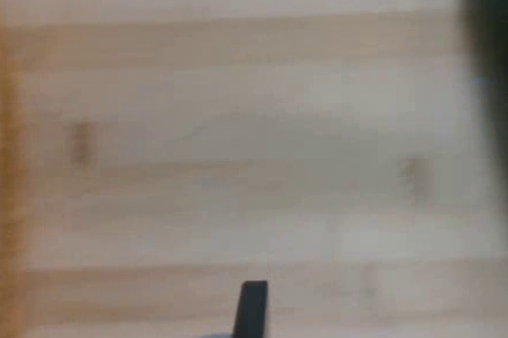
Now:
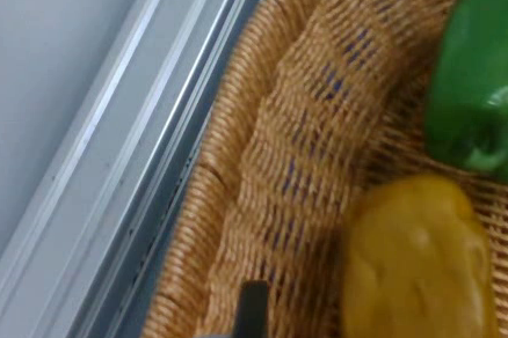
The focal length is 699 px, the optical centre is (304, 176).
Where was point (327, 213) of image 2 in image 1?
out of view
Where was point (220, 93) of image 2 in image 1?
out of view
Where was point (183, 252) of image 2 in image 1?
out of view
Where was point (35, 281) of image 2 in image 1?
out of view
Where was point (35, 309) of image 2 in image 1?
out of view
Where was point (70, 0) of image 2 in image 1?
out of view
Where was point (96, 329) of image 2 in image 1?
out of view
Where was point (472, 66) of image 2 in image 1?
out of view
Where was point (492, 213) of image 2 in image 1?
out of view
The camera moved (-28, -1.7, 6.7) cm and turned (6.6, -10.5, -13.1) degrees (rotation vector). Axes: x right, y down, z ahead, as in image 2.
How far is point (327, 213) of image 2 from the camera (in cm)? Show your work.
Match in image 1: out of view, so can't triangulate
Depth by eye: about 29.9 cm
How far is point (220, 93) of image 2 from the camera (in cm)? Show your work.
Match in image 1: out of view, so can't triangulate
Depth by eye: about 25.7 cm
